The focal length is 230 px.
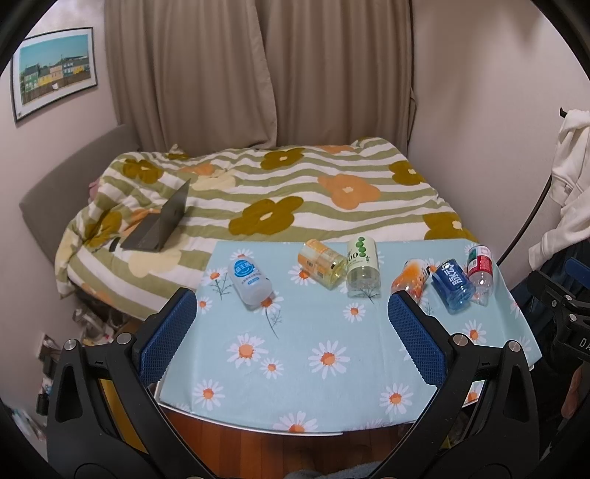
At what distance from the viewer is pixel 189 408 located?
0.780 ft

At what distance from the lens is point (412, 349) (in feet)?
0.264

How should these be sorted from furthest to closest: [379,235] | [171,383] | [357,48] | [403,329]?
[357,48] → [379,235] → [171,383] → [403,329]

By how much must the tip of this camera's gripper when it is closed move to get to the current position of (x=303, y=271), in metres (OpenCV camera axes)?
(0.021, 0.059, 0.330)

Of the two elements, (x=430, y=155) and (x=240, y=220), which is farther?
(x=430, y=155)

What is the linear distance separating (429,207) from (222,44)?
4.894 ft

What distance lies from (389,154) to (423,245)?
942mm

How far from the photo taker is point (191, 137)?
153.1 cm

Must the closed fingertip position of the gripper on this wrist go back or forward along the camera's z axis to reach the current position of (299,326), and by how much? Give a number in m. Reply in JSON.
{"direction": "forward", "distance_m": 0.234}

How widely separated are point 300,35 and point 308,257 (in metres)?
1.432

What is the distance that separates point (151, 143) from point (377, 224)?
1.690 metres

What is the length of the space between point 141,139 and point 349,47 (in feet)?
5.486

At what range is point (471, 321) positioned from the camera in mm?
317

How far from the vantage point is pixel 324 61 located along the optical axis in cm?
120.0

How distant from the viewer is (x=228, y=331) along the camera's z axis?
1.169 feet

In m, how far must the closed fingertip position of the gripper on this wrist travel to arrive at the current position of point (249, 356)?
0.270

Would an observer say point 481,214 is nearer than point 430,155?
Yes

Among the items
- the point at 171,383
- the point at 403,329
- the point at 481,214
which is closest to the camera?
the point at 403,329

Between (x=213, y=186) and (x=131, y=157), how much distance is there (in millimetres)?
597

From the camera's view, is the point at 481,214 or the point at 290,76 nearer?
the point at 481,214

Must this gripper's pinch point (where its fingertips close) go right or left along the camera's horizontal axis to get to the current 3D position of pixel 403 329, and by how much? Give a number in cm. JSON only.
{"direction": "right", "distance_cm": 5.3}

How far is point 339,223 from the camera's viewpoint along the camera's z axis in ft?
2.714

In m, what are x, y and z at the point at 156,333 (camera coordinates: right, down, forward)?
(-0.054, 0.042, 0.070)

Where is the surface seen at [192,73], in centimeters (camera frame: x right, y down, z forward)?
(-69.3, -104.8, 119.6)

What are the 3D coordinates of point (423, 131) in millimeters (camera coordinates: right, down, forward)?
(849, -615, 1217)

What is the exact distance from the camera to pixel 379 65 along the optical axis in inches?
47.58

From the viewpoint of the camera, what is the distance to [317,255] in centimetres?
42.0
